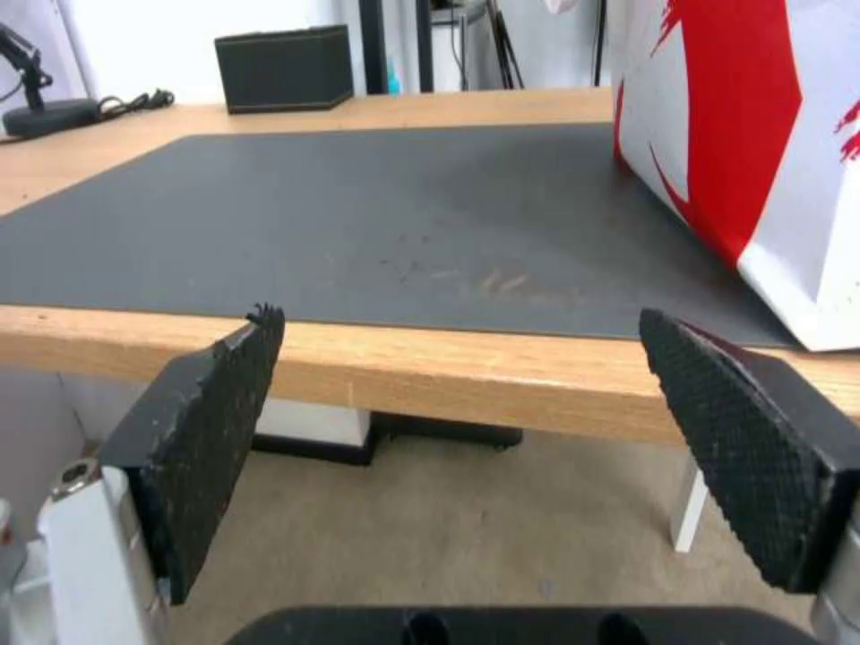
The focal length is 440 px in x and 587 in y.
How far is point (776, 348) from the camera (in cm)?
20.6
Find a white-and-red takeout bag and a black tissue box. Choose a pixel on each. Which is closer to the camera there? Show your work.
White-and-red takeout bag: at (739, 90), depth ≈ 20.2 cm
Black tissue box: at (285, 70), depth ≈ 74.2 cm
Depths: 20.2 < 74.2
Answer: white-and-red takeout bag
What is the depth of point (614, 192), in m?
0.369
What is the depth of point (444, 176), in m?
0.431
